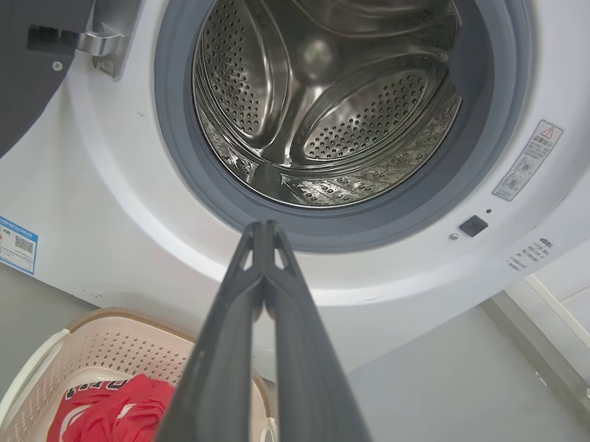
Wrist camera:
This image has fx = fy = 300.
true distance pixel (160, 343) to pixel (475, 320): 1377 millimetres
depth reading for pixel (46, 379): 328 millimetres
pixel (149, 204) depth: 363 millimetres
pixel (176, 202) depth value: 362 millimetres
depth to pixel (351, 344): 485 millimetres
sensor-to-pixel (52, 317) distance: 449 millimetres
camera proximity pixel (160, 343) vs pixel (475, 320): Pixel (160, 343)
